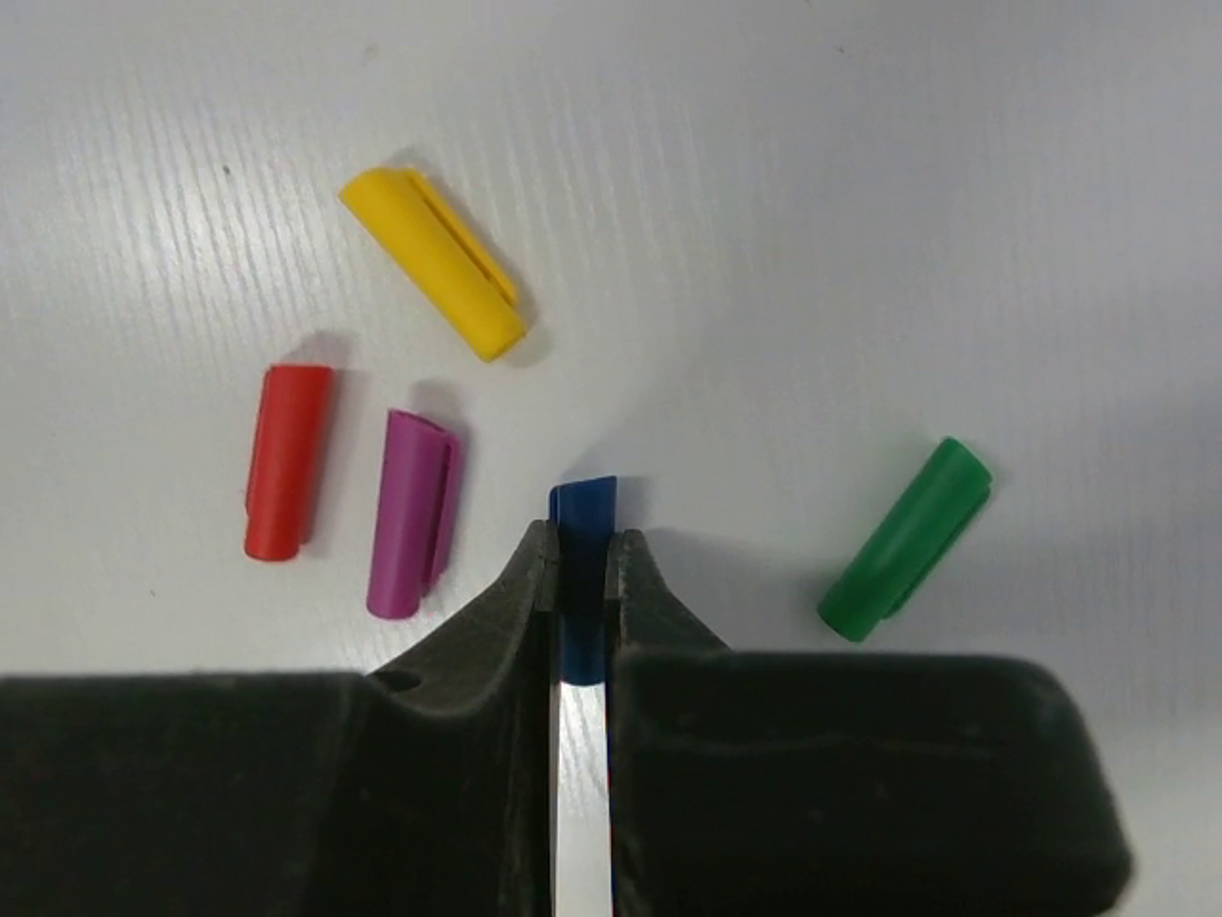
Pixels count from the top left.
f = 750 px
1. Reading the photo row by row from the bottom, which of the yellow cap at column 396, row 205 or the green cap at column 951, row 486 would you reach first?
the green cap
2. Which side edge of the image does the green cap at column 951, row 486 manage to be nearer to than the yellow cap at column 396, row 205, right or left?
right
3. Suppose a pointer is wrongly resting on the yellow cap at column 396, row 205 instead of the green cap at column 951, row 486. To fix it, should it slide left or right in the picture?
right
